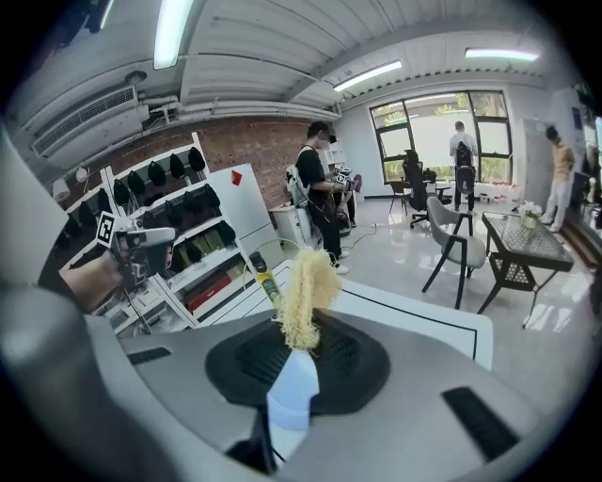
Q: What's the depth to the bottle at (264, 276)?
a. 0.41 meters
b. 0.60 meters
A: a
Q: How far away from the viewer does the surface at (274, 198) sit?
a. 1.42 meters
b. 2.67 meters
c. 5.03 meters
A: b
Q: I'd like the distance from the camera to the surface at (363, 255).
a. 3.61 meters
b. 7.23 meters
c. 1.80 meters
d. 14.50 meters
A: c
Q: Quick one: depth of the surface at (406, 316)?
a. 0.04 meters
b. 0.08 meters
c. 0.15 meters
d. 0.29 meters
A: d
